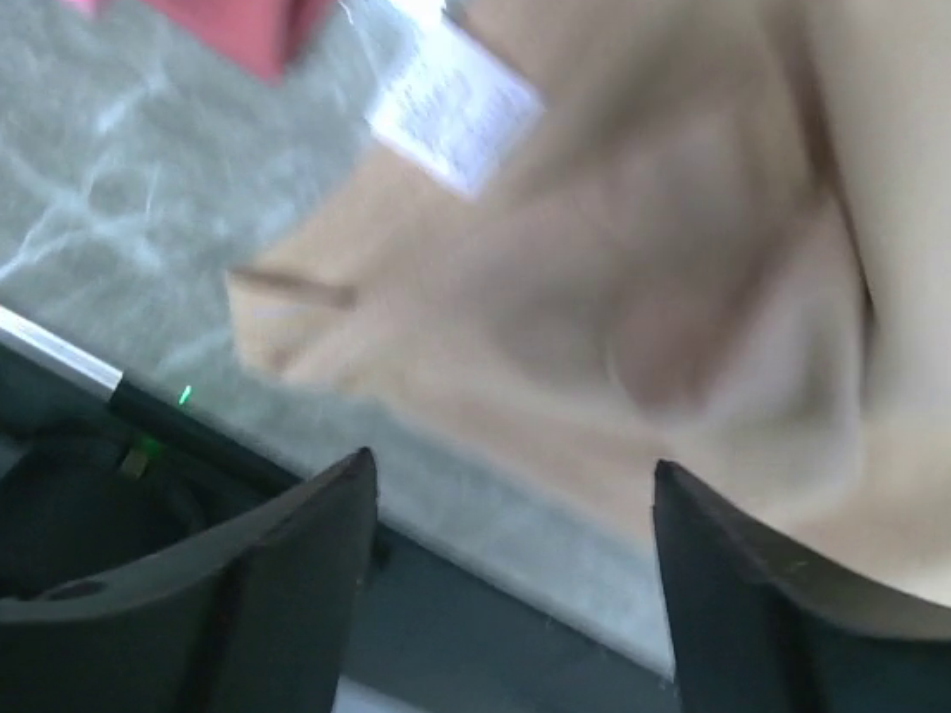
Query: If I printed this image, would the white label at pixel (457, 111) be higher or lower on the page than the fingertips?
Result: Higher
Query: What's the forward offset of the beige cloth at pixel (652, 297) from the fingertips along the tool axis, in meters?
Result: 0.060 m
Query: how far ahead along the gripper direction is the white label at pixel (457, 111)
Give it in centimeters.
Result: 6.8 cm
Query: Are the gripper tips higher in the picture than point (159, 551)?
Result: Yes
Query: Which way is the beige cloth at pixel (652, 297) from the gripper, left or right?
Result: Right
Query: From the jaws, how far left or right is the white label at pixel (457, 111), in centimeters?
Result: Left by 1.4 cm
